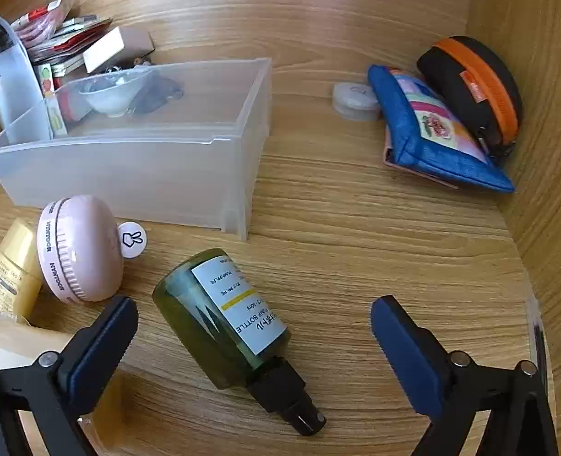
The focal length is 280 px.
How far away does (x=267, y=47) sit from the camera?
1.028ft

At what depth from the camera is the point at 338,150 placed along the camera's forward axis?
0.269m

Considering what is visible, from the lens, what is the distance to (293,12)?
0.903 ft

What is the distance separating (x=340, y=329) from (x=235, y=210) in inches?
3.66

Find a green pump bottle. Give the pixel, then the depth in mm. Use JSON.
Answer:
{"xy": [226, 318], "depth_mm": 99}

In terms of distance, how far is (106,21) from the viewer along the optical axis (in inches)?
10.47

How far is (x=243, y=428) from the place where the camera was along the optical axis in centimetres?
10.8

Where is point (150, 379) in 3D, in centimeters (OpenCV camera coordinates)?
(-6.4, 7.9, 11.9)

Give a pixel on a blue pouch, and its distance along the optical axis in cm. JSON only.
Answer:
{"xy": [432, 132], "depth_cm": 19.3}

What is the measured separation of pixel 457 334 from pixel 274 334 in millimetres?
122

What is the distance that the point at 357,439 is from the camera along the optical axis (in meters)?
0.105

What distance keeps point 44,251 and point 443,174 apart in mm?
263

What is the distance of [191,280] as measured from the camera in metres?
0.101

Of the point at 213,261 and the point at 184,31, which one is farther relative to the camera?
the point at 184,31

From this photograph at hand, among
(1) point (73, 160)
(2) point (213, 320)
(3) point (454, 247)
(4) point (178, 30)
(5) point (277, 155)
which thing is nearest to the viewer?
(2) point (213, 320)

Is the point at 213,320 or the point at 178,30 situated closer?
the point at 213,320

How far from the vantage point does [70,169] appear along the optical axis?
0.153 m

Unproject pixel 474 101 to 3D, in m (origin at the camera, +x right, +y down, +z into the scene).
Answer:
(0.167, -0.103, 0.180)

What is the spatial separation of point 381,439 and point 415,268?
0.112 metres
